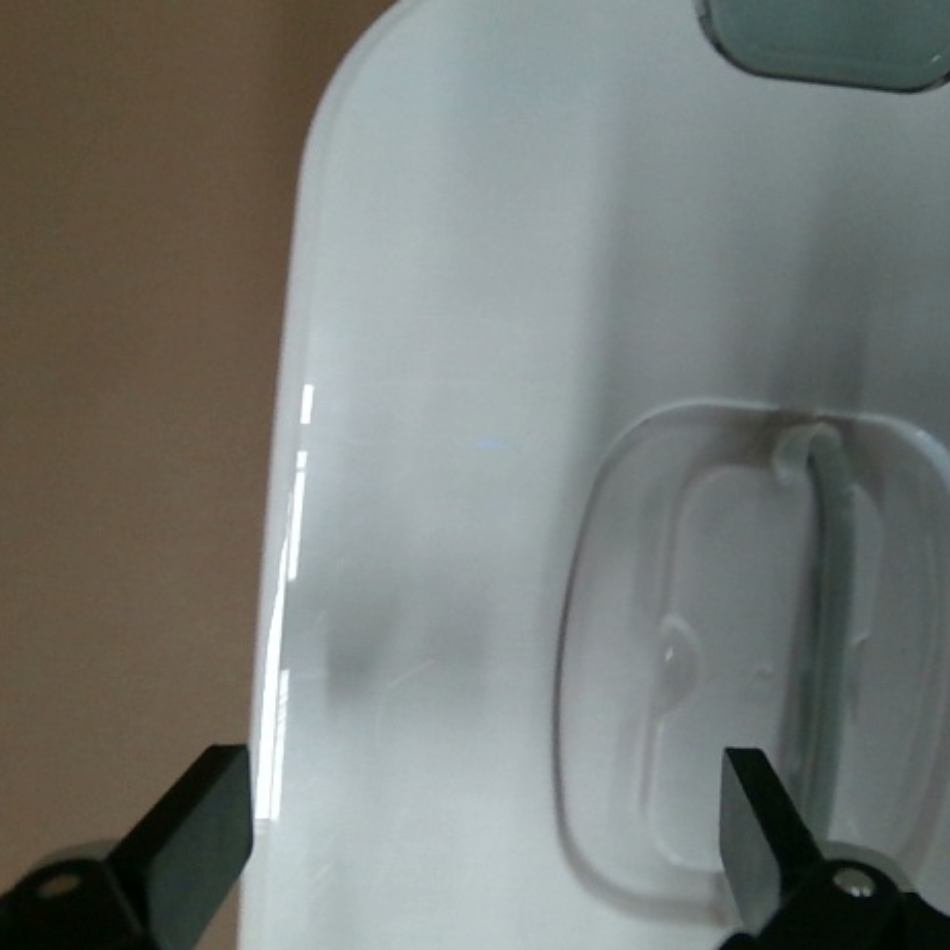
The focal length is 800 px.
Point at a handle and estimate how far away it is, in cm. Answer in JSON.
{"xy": [831, 601], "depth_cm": 19.6}
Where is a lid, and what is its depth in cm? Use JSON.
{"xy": [492, 336], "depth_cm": 18.6}
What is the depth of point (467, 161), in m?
0.181
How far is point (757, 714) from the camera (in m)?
0.200
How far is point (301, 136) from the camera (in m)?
0.307
